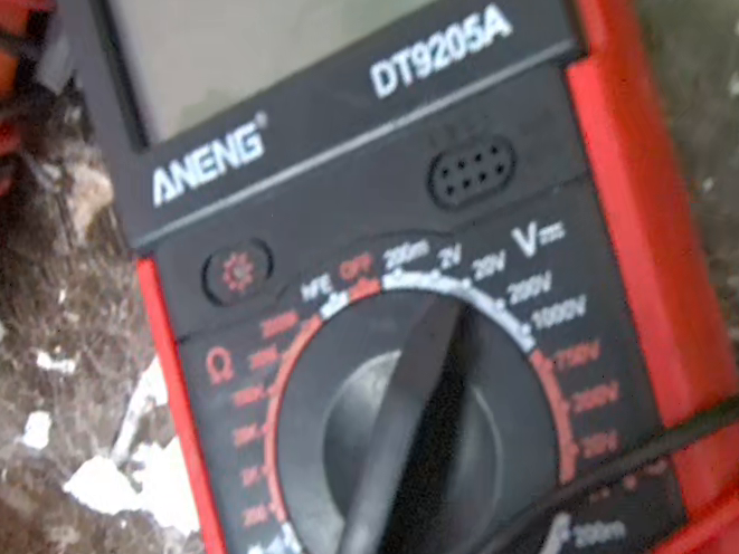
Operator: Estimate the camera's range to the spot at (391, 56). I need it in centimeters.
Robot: 10.7
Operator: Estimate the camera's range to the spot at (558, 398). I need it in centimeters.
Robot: 9.2
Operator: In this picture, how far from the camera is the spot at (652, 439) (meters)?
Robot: 0.084
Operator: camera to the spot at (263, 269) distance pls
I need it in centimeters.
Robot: 11.5
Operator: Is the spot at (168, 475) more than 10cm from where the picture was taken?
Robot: yes
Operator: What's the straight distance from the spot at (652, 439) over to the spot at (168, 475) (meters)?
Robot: 0.119
